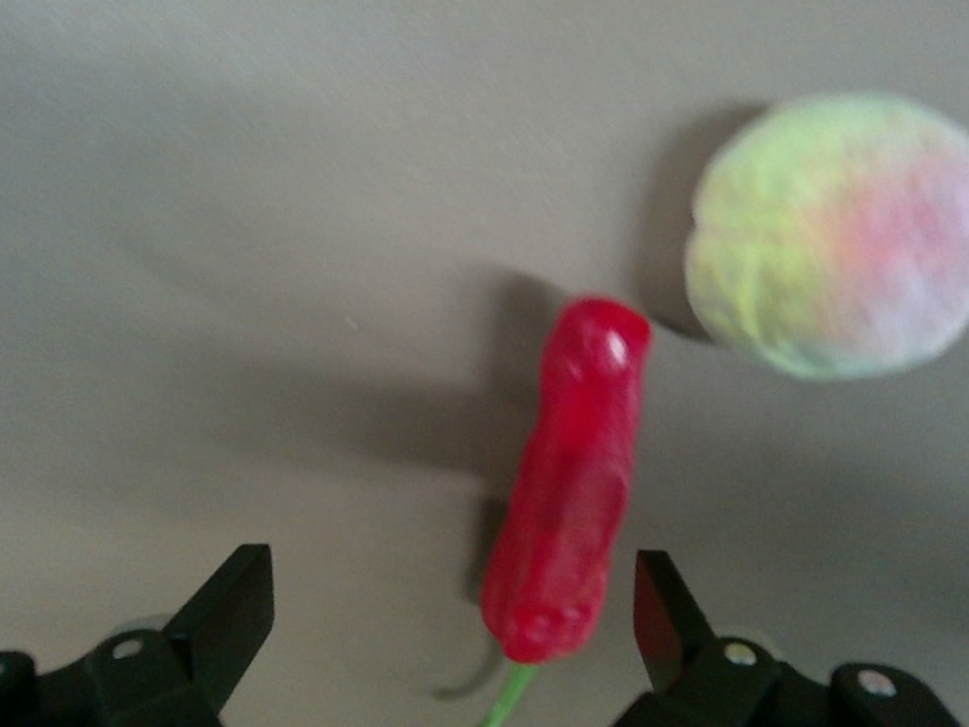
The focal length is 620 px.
(1) Please estimate how far the chili located at (572, 479) lies ahead of the gripper tips along its pointing axis. Answer in cm.
Solution: 1.8 cm.
(2) need to line the fingers up with the chili located at (572, 479), which way, left or right?
Solution: Right.
(3) I need to line up with the peach-like fruit located at (842, 234). How far sideways (cm)?
Solution: Right 9.5 cm.
